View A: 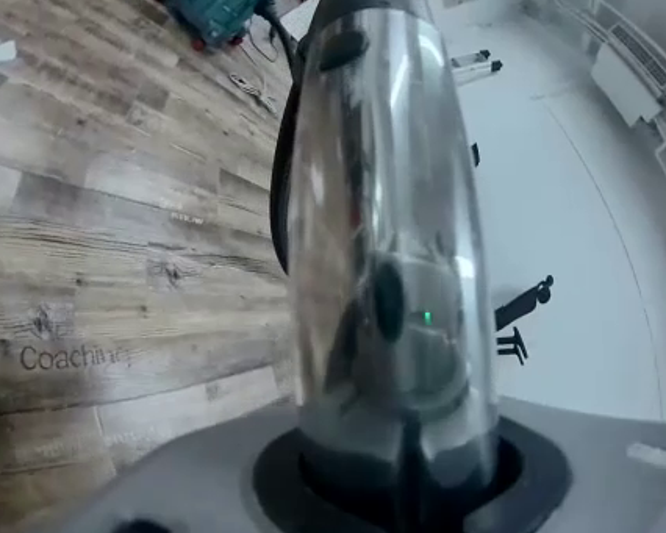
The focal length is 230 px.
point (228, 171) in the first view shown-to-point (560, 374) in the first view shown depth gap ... 0.68 meters
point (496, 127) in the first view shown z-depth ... 2.01 meters
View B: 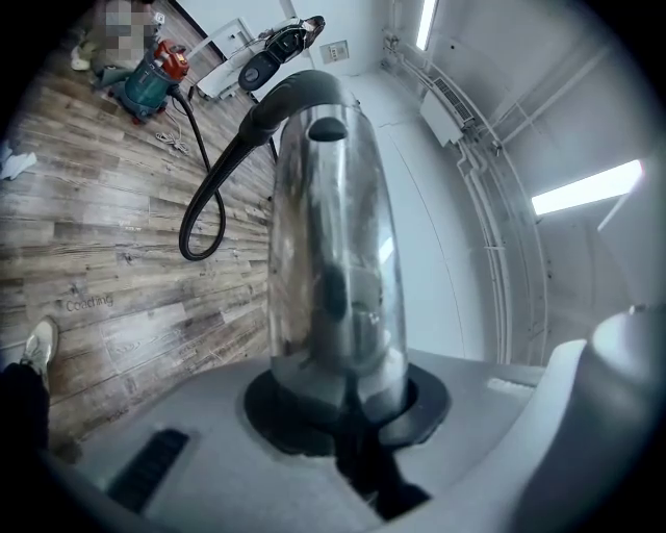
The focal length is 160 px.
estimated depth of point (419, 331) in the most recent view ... 2.36 meters
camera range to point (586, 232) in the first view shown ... 1.42 meters
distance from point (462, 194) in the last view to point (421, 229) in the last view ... 1.03 meters
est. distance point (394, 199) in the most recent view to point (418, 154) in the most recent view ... 0.98 meters
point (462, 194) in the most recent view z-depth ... 2.13 meters
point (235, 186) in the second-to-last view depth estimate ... 0.74 meters
